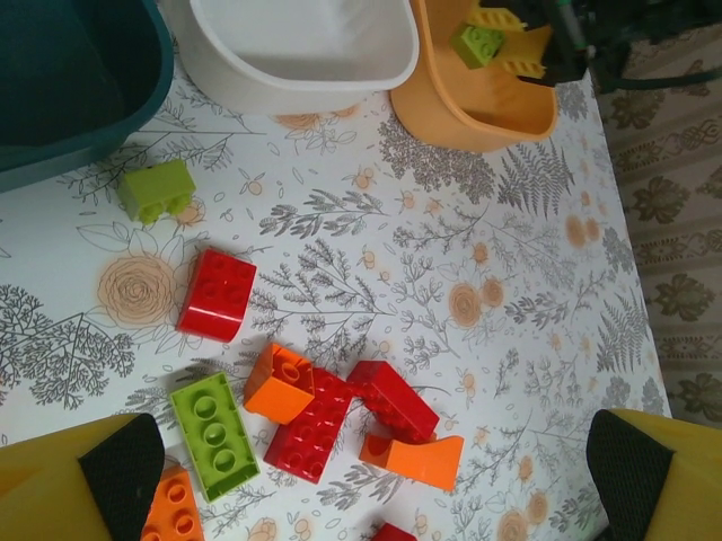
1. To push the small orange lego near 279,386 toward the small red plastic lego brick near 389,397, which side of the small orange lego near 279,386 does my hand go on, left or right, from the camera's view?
left
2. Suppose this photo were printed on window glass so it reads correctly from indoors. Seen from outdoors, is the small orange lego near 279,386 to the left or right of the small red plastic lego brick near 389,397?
right
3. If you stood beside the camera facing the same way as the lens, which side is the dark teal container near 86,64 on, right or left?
left
